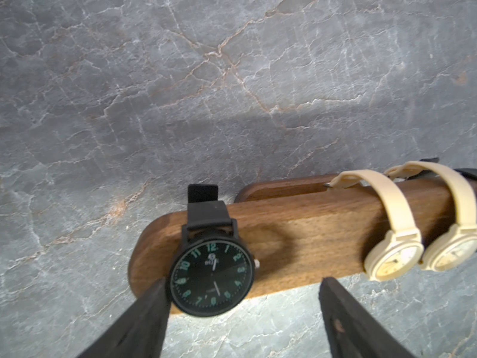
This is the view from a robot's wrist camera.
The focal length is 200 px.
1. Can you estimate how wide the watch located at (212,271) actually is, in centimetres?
3.2
